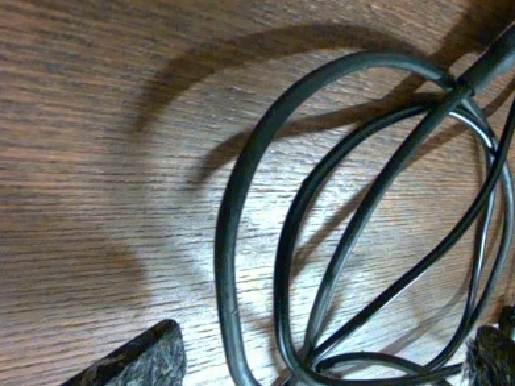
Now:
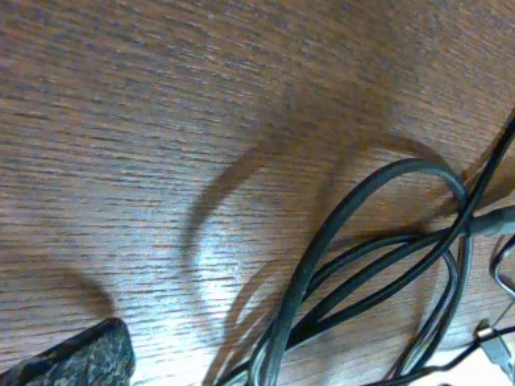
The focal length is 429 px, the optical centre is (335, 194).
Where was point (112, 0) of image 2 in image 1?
out of view
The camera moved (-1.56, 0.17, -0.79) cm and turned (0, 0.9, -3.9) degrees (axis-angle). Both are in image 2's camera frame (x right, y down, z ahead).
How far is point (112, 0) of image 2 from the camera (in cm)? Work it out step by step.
In image 1: out of view, so can't triangulate
Estimated depth ≈ 6.6 cm
